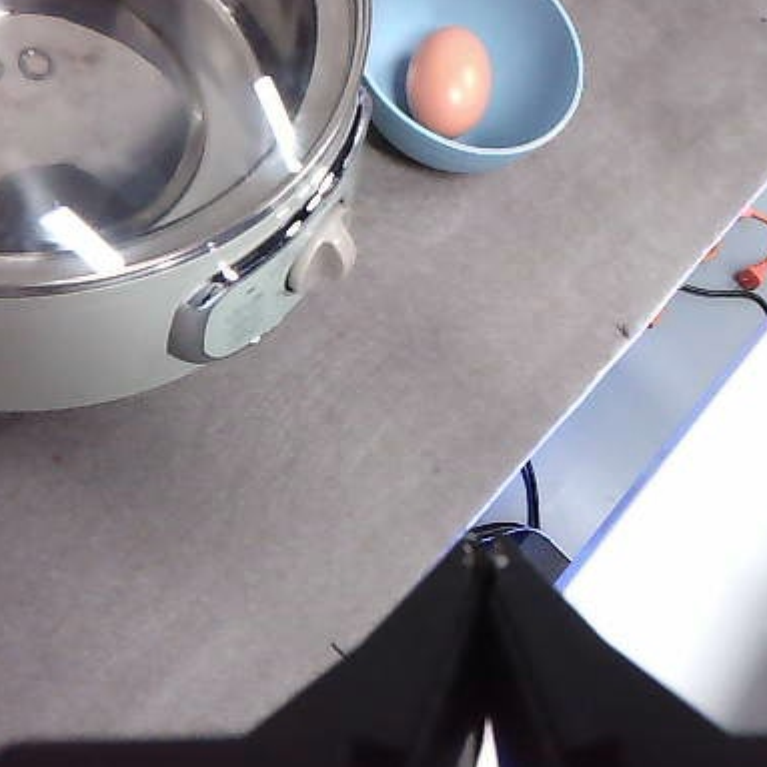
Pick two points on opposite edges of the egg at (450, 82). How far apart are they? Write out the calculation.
True size ≈ 4.3 cm
Edge pixels: (407, 82), (491, 82)
Size in pixels = 491 − 407 = 84 px
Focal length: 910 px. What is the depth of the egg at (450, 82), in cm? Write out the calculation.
Distance from the camera = focal length × true size ÷ size in pixels = 910 × 4.3 ÷ 84 = 46.6 cm
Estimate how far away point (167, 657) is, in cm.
36.6
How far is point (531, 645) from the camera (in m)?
0.10
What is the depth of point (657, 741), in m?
0.06
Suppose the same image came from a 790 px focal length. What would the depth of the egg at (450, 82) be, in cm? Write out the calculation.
Distance from the camera = focal length × true size ÷ size in pixels = 790 × 4.3 ÷ 84 = 40.4 cm
